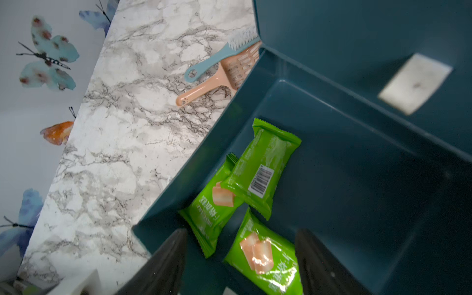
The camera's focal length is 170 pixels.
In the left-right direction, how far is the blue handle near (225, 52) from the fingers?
0.024 meters to the left
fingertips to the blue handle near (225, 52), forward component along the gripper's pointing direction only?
0.270 meters
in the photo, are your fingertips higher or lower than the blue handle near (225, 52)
lower
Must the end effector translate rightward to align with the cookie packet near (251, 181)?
yes
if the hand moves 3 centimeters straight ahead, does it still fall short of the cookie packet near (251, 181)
yes
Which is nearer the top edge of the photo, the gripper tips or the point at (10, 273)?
the gripper tips
